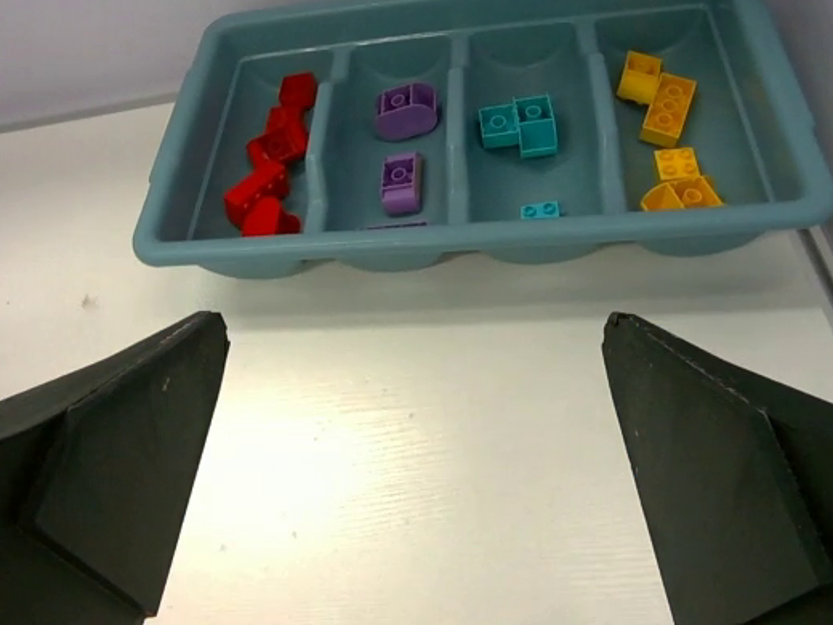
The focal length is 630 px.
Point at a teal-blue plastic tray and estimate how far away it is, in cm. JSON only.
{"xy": [553, 32], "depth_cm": 61.0}
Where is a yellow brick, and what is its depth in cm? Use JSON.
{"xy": [638, 84], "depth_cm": 56.9}
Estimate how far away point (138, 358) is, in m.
0.11
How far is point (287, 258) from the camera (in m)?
0.47
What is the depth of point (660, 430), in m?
0.11
